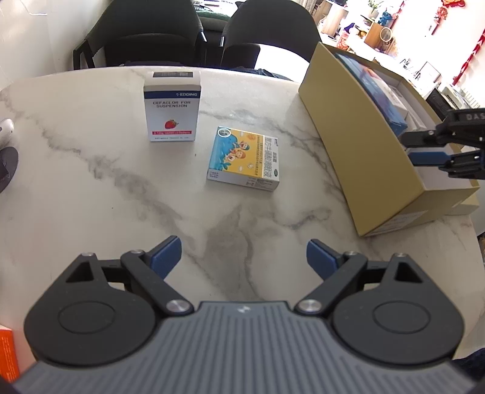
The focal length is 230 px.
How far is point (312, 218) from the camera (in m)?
0.253
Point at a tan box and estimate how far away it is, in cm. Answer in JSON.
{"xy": [357, 145], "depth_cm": 24.8}
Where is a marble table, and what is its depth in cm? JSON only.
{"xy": [90, 197], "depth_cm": 20.1}
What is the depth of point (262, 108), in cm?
34.1
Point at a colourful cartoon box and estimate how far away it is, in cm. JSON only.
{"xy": [245, 159], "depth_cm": 24.7}
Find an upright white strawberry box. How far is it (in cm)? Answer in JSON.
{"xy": [172, 111], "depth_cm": 22.1}
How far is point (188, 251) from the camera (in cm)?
20.2
